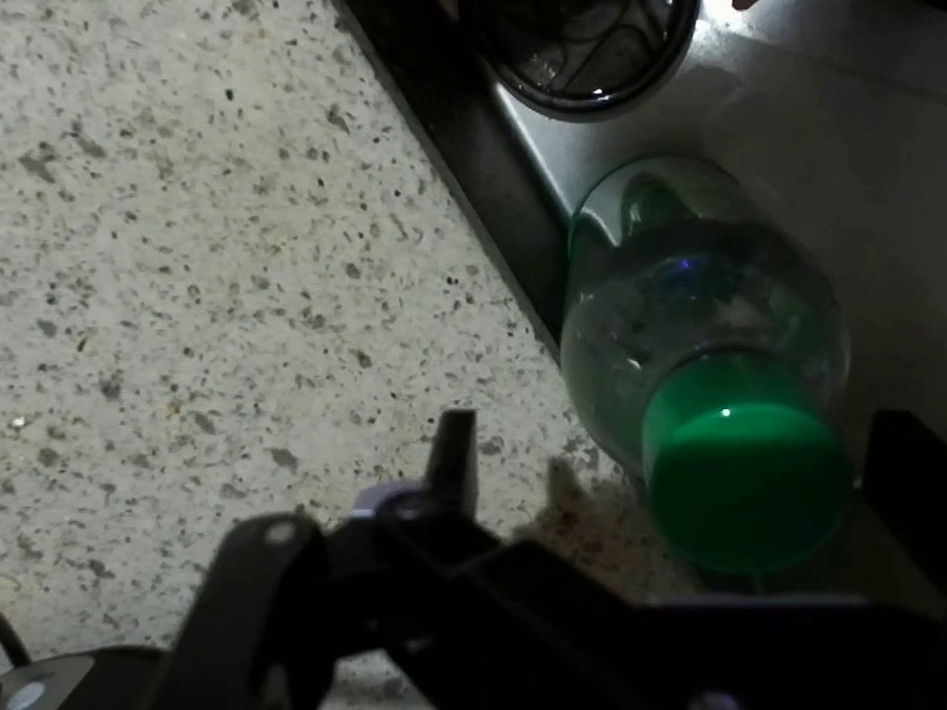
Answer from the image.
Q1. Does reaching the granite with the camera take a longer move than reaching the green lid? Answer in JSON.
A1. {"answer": "yes"}

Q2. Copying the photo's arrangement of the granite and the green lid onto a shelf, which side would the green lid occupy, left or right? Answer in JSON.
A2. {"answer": "right"}

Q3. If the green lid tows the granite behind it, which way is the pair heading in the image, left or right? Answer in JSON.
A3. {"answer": "right"}

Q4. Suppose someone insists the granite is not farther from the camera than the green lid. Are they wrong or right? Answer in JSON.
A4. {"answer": "wrong"}

